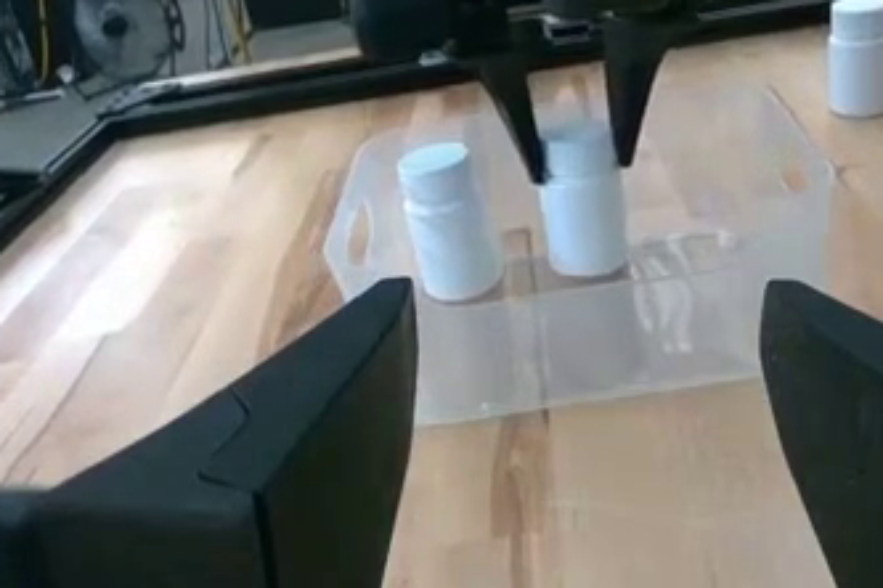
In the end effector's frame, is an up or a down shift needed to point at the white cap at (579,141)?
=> down
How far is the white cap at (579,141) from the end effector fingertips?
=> about 12.0 in
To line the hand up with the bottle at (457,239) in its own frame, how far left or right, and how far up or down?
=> 1.5 in to the left, 4.9 in down
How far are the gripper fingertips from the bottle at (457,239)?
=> about 12.6 in
